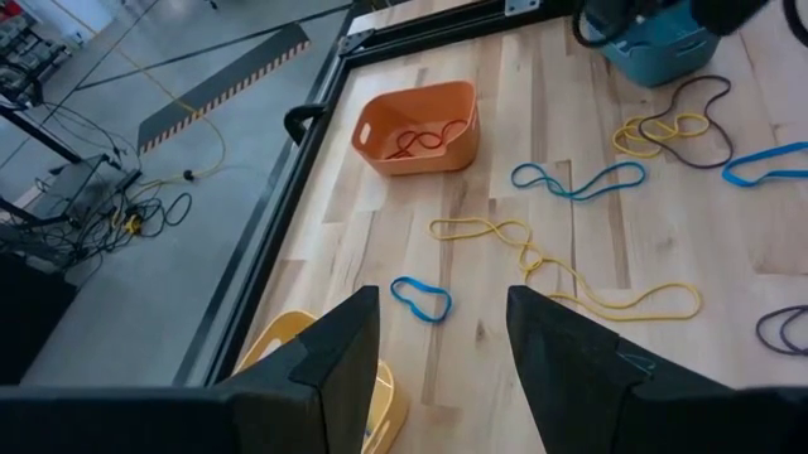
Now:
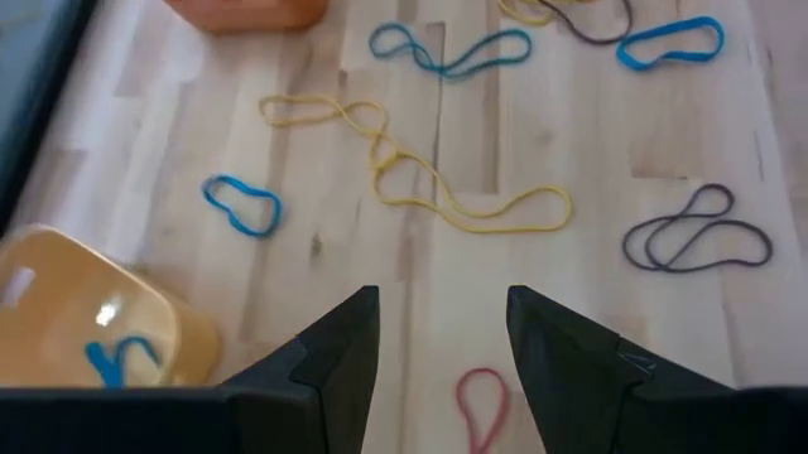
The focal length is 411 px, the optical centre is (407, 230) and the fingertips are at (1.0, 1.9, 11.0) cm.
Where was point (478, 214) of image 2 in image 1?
[616, 305]
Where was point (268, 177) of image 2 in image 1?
[440, 278]
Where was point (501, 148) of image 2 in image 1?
[629, 252]
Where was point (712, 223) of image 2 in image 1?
out of view
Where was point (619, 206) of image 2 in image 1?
[746, 298]
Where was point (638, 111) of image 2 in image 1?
[751, 220]
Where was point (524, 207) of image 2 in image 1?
[656, 299]
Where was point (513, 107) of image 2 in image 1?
[635, 221]
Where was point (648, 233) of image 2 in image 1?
[781, 322]
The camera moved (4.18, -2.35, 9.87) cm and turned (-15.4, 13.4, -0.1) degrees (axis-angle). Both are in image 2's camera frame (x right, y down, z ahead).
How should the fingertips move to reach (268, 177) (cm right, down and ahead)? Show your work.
Same point in image 1: (440, 278)
Lens distortion: small
Corrected for the turn = (440, 278) rotated by (15.4, -13.4, 0.1) degrees = (343, 166)
Parallax in x = 343 - 268 = 75 px
Pixels from centre = 343 - 407 = -64 px
Depth = (focal length * move right - pixels from centre * move ahead) / parallax = (411 * 4.18 - (-64) * 9.87) / 75 = (1717.98 - (-631.68)) / 75 = 2349.66 / 75 = 31.3 cm
Right of the camera = (x - centre x) * depth / focal length = (268 - 407) * 31.3 / 411 = -10.6 cm
Down from the camera = (y - centre y) * depth / focal length = (177 - 230) * 31.3 / 411 = -4.0 cm
From the fingertips = (right, down, depth) - fingertips = (-10.6, -4.0, 31.3) - (1.0, 1.9, 11.0) = (-11.6, -5.9, 20.3) cm
Between the fingers? no
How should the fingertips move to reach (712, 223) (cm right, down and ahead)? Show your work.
Same point in image 1: out of view, so can't triangulate
Depth ~ 25.4 cm
Right of the camera ~ 19.1 cm
Down from the camera ~ -0.4 cm
From the fingertips = (right, down, depth) - fingertips = (19.1, -0.4, 25.4) - (1.0, 1.9, 11.0) = (18.1, -2.3, 14.4) cm
Between the fingers? no
